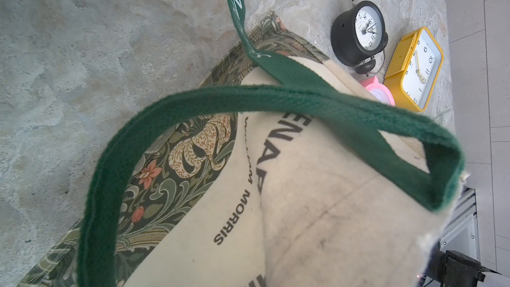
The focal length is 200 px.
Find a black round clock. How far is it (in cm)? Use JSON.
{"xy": [358, 30], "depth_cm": 36.0}
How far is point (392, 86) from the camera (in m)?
0.454
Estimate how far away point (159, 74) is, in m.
0.259
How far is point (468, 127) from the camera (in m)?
0.632
